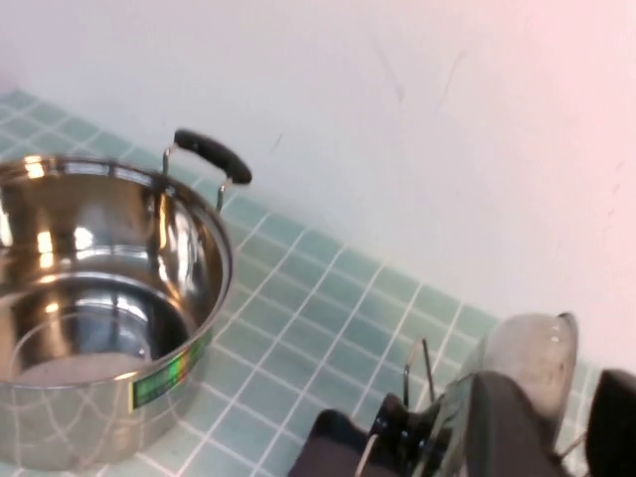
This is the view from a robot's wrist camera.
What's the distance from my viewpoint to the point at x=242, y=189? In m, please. 0.719
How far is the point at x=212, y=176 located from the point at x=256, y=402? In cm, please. 28.4
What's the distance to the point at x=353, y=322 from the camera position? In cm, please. 61.7
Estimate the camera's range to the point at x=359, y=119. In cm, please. 61.0
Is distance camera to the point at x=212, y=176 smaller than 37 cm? no
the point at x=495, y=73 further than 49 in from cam no
